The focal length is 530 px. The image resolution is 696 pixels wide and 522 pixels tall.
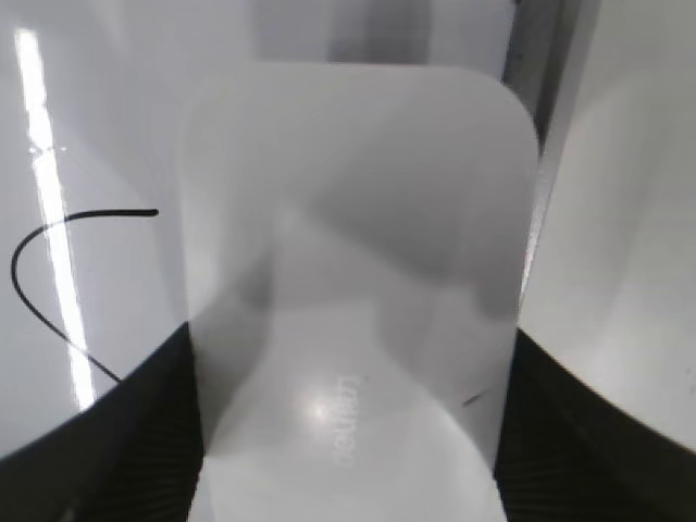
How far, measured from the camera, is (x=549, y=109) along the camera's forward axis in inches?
5.15

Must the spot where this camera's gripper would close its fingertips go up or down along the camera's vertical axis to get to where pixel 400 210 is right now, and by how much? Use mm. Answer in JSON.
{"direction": "up", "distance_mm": 31}

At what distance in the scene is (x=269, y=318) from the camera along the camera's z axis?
0.324 ft

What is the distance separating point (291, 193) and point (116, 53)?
0.07 meters

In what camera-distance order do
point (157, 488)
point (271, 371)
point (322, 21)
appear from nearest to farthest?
point (157, 488)
point (271, 371)
point (322, 21)

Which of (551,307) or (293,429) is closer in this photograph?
(293,429)

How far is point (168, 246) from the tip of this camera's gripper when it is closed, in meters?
0.06

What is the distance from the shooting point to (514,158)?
0.284 feet

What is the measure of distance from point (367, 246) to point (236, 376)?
3.8 cm

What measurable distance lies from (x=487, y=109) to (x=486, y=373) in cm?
4.8

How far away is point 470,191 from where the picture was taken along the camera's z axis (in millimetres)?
89

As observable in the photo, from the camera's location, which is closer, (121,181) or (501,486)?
(501,486)

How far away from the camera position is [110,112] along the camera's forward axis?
0.448ft

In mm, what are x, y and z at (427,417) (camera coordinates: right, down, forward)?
(15, 35, 105)

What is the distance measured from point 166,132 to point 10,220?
0.06 metres

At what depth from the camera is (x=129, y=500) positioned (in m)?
0.07

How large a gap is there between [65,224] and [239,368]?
0.08 meters

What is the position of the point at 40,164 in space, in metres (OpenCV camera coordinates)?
(-0.083, -0.020, 0.144)

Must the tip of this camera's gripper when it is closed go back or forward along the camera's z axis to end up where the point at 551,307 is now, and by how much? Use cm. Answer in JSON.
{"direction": "forward", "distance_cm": 3.6}

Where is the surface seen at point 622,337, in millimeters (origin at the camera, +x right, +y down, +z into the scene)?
(81, 29, 160)

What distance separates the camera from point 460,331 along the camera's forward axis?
97 millimetres

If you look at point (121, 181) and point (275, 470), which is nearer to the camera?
point (275, 470)

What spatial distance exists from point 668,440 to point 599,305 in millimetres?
88

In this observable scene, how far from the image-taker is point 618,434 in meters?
0.07

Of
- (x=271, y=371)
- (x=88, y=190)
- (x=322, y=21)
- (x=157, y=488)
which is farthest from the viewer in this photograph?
(x=88, y=190)

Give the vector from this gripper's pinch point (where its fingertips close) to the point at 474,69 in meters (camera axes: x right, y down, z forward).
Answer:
(0.031, -0.066, 0.006)

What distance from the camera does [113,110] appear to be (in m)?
0.14
